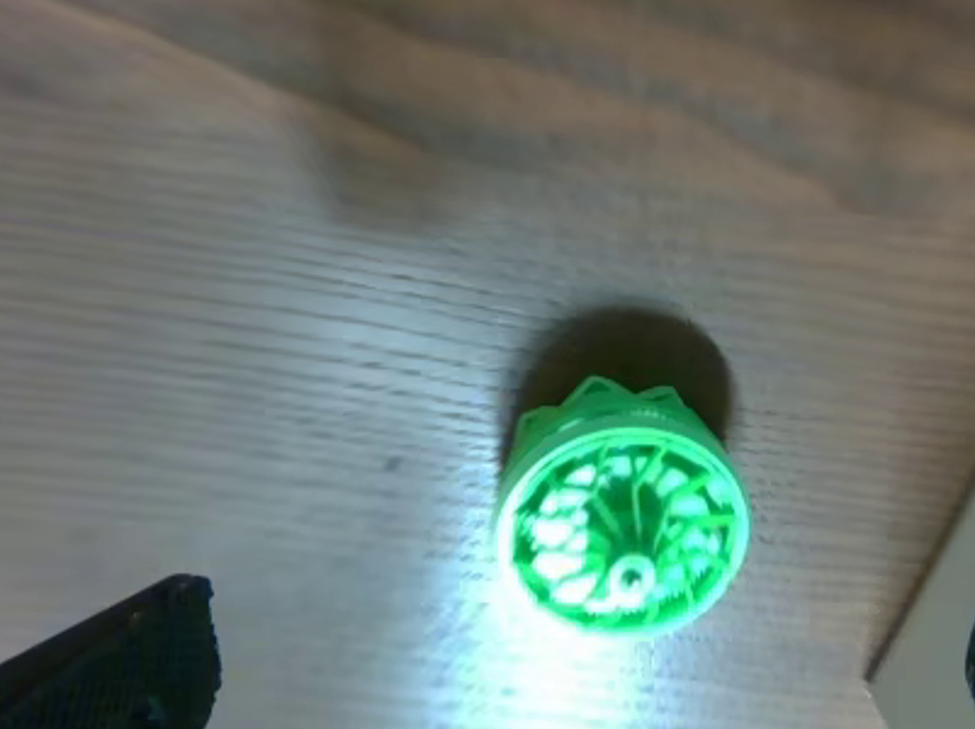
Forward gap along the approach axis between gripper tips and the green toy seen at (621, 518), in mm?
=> approx. 48 millimeters
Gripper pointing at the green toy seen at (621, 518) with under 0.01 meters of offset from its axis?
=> no
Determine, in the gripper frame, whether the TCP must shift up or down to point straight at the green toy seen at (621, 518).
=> down
